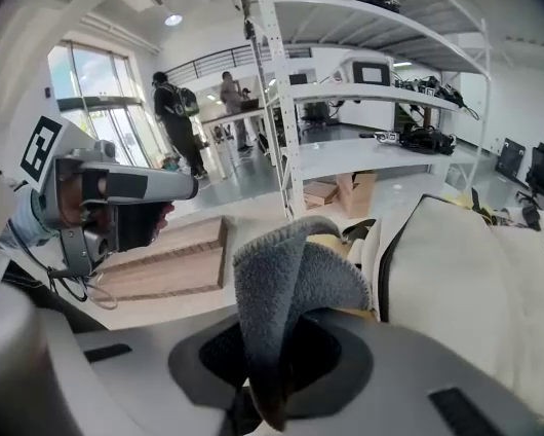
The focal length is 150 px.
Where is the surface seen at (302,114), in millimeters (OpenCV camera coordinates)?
(878, -3054, 4094)

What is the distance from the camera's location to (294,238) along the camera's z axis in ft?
0.221

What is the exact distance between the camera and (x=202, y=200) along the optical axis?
65.36 inches

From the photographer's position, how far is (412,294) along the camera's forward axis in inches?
3.26

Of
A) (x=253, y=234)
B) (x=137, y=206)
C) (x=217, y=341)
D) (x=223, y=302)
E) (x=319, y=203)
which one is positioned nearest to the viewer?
(x=217, y=341)

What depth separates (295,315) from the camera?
77mm

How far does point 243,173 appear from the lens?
81.13 inches

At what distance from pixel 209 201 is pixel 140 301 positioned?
47.12 inches

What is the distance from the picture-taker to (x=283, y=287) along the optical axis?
0.064 meters

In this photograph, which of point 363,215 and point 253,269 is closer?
point 253,269

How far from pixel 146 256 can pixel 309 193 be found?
160.4cm

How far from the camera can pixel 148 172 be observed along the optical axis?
0.107m

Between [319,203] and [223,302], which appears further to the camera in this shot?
[319,203]

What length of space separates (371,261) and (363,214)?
3.532ft

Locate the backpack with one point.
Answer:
(481, 289)

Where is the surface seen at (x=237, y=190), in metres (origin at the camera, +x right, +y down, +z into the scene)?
(-0.372, -0.296, 1.653)

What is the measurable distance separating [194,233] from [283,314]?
57.24 inches

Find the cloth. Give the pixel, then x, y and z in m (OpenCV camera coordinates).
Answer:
(290, 289), at (0.009, 0.032, 0.065)

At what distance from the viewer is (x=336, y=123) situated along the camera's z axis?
14.279ft
